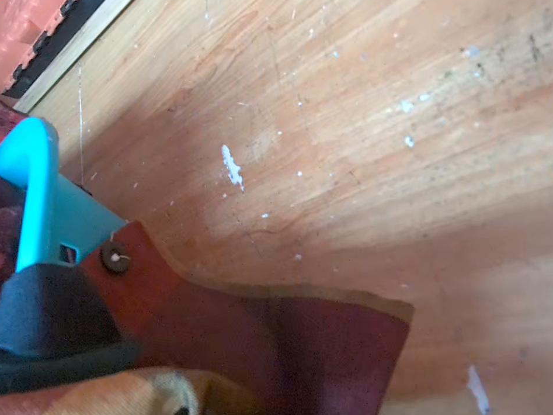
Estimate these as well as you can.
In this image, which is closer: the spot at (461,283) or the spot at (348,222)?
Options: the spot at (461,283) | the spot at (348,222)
the spot at (461,283)
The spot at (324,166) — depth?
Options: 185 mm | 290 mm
185 mm
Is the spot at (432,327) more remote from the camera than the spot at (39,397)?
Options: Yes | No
Yes
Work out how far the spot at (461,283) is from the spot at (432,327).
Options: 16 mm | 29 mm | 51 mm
16 mm
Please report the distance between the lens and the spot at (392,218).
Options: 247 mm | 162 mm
162 mm
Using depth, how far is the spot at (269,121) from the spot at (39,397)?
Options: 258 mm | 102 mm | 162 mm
162 mm
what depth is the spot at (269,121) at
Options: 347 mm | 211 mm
211 mm
